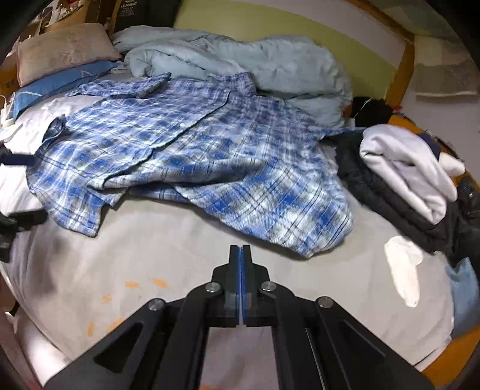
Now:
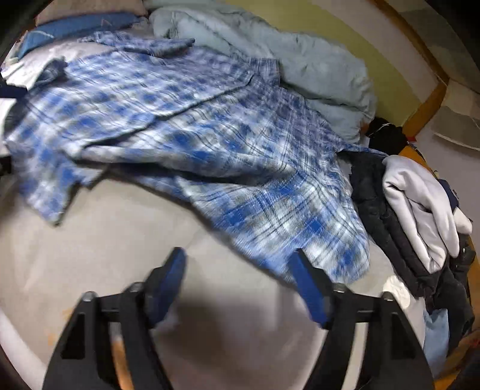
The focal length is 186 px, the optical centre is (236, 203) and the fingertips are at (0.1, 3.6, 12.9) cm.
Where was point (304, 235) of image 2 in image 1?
[280, 207]
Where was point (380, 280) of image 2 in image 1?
[378, 240]
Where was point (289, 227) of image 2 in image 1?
[266, 204]
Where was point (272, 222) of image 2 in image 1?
[251, 203]
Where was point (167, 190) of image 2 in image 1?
[170, 197]
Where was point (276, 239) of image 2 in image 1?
[256, 215]
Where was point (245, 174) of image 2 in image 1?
[224, 174]
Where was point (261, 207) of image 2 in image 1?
[240, 194]
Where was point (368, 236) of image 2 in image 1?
[360, 204]
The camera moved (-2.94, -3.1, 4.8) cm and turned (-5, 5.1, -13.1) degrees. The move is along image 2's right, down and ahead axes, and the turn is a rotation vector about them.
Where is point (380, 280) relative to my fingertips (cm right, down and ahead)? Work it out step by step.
In image 1: (378, 240)
Lens distortion: too large to triangulate
Depth ≈ 20.4 cm
Right of the camera ≈ 22.2 cm
Down from the camera ≈ 11.8 cm
From the fingertips = (right, down, depth) - fingertips = (22.2, 11.8, 20.4) - (0.1, 3.6, 12.9) = (22.1, 8.2, 7.5) cm
Between the fingers? no
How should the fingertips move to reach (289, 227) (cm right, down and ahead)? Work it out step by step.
In image 1: (266, 204)
Lens distortion: small
Without the rotation = (266, 204) rotated by (5, -5.1, 13.1) degrees = (250, 193)
Parallax in x = 250 - 289 = -39 px
Pixels from centre = 250 - 236 = 14 px
Depth = (focal length · move right - pixels from centre · move ahead) / parallax = (186 · (-2.94) - 14 · 4.8) / (-39) = (-546.84 - 67.2) / (-39) = -614.04 / (-39) = 15.7 cm
Right of the camera = (x - centre x) · depth / focal length = (289 - 236) · 15.7 / 186 = 4.5 cm
Down from the camera = (y - centre y) · depth / focal length = (227 - 203) · 15.7 / 186 = 2.0 cm
From the fingertips = (right, down, depth) - fingertips = (4.5, 2.0, 15.7) - (0.1, 3.6, 12.9) = (4.4, -1.6, 2.8) cm
Between the fingers? no
